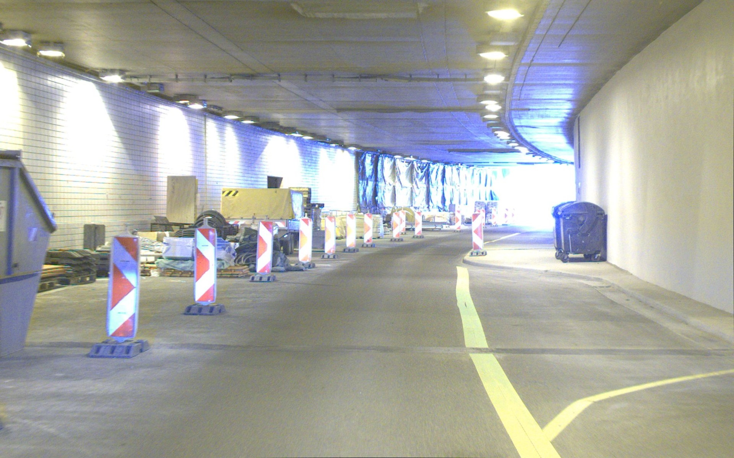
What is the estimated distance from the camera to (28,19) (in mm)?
21269

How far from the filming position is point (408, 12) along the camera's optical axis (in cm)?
1979

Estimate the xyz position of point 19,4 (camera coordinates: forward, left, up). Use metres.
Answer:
(19.53, 5.15, 3.27)

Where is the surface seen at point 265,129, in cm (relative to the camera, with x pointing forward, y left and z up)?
(4825, 365, 348)

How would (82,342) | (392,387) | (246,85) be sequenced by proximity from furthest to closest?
(246,85)
(82,342)
(392,387)

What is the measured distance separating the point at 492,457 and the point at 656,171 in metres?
17.4

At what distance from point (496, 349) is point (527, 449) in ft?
18.7

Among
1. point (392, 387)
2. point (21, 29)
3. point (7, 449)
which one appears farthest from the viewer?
point (21, 29)

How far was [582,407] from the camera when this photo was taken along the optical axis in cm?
1007

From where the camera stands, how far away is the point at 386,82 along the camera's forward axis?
97.1 ft

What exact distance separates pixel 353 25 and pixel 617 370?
33.8 ft

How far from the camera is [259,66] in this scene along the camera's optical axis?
28146 mm

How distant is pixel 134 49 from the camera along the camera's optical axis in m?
25.5

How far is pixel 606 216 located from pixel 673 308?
1252 centimetres

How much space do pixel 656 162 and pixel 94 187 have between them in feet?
40.2

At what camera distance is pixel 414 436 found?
8.89 metres

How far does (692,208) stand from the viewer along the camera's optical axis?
2058 cm

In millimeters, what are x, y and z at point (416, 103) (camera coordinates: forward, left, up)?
(38186, -1518, 3503)

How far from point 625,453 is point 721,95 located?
11006mm

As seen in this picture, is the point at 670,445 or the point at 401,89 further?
the point at 401,89

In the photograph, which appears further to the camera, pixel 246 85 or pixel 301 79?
pixel 246 85

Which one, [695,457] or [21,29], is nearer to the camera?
[695,457]

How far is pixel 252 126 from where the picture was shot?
46299 mm
